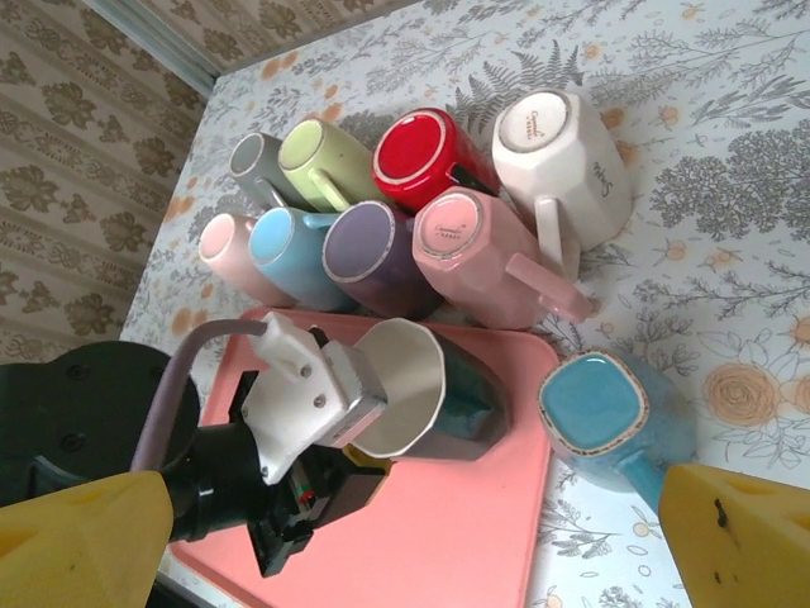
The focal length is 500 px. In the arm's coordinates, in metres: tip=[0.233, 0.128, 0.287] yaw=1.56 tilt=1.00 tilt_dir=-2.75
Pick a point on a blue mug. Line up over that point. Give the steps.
Blue mug: at (595, 412)
Spot straight below the gripper: (645, 521)
Gap right in the image: about 0.002 m
Gap up in the image: about 0.048 m
Image right, in the arm's axes = (cos(yaw), sin(yaw)) = (cos(1.56), sin(1.56)) = (0.011, 1.000)
Image up, in the arm's axes = (-sin(yaw), cos(yaw)) = (-1.000, 0.011)
Move = gap right * image right + gap up * image up = 0.002 * (0.011, 1.000) + 0.048 * (-1.000, 0.011) = (-0.048, 0.003) m
Goal = tip + move = (0.233, 0.128) + (-0.048, 0.003) = (0.185, 0.131) m
Length of the move = sqrt((-0.048)^2 + 0.003^2) = 0.048 m
Lined up before moving (within 0.02 m)? 0.048 >= 0.02, so no
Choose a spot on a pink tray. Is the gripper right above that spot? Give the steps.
Pink tray: at (480, 545)
Spot straight below the gripper: (645, 521)
Gap right in the image: about -0.111 m
Gap up in the image: about -0.011 m
Image right, in the arm's axes = (cos(yaw), sin(yaw)) = (cos(1.56), sin(1.56)) = (0.011, 1.000)
Image up, in the arm's axes = (-sin(yaw), cos(yaw)) = (-1.000, 0.011)
Move = gap right * image right + gap up * image up = -0.111 * (0.011, 1.000) + (-0.011) * (-1.000, 0.011) = (0.010, -0.111) m
Goal = tip + move = (0.233, 0.128) + (0.010, -0.111) = (0.243, 0.017) m
Length of the move = sqrt(0.010^2 + (-0.111)^2) = 0.111 m
Lined up (within 0.02 m)? 0.111 >= 0.02, so no
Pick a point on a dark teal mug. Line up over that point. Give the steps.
Dark teal mug: at (491, 394)
Spot straight below the gripper: (645, 521)
Gap right in the image: about -0.072 m
Gap up in the image: about 0.080 m
Image right, in the arm's axes = (cos(yaw), sin(yaw)) = (cos(1.56), sin(1.56)) = (0.011, 1.000)
Image up, in the arm's axes = (-sin(yaw), cos(yaw)) = (-1.000, 0.011)
Move = gap right * image right + gap up * image up = -0.072 * (0.011, 1.000) + 0.080 * (-1.000, 0.011) = (-0.081, -0.071) m
Goal = tip + move = (0.233, 0.128) + (-0.081, -0.071) = (0.152, 0.057) m
Length of the move = sqrt((-0.081)^2 + (-0.071)^2) = 0.108 m
Lined up before moving (within 0.02 m)? 0.108 >= 0.02, so no
